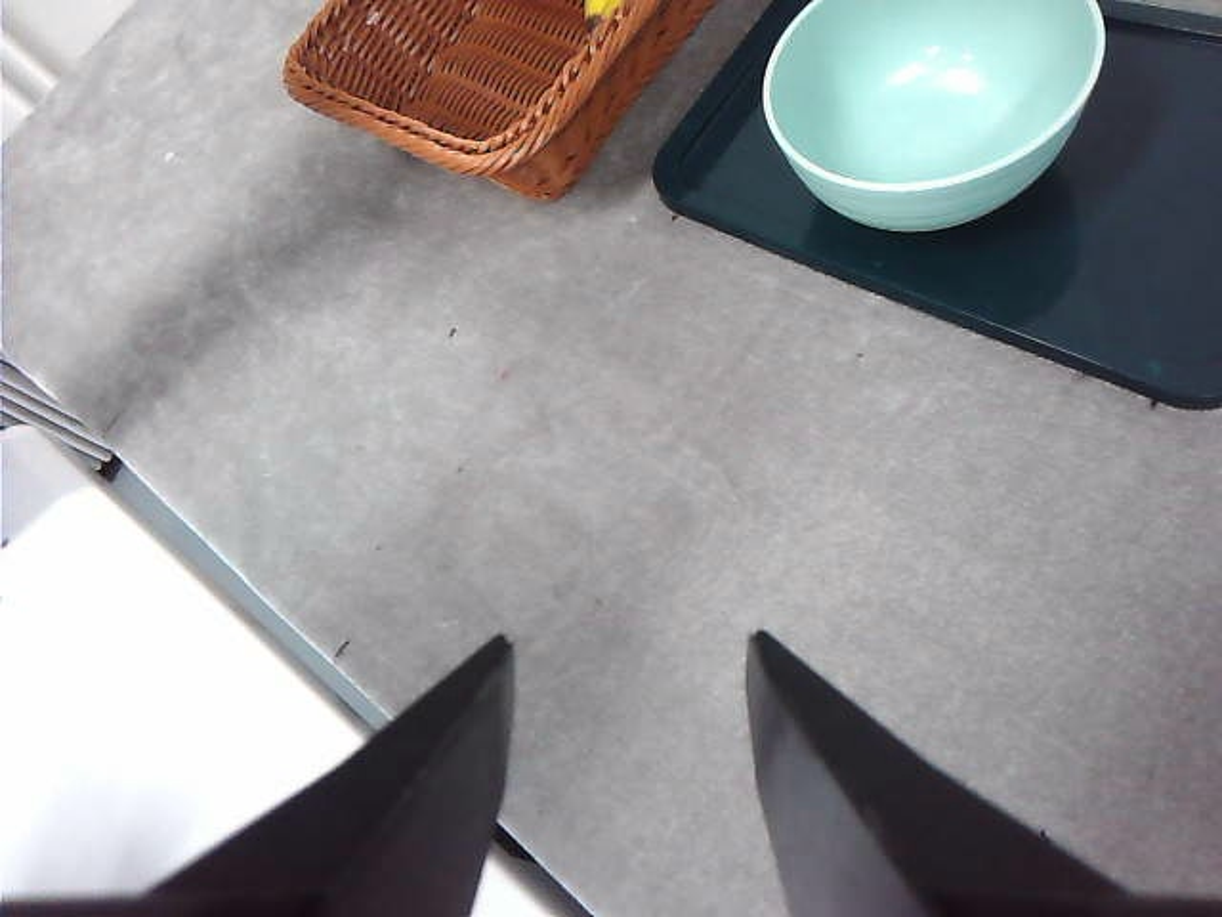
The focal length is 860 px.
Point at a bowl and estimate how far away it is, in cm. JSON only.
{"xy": [934, 106], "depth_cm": 37.3}
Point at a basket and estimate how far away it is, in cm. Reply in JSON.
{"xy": [487, 79], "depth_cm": 48.4}
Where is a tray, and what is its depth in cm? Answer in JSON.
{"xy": [1127, 287], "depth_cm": 31.6}
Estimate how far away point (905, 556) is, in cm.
30.7
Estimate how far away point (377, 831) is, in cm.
7.5
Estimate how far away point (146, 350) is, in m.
0.502
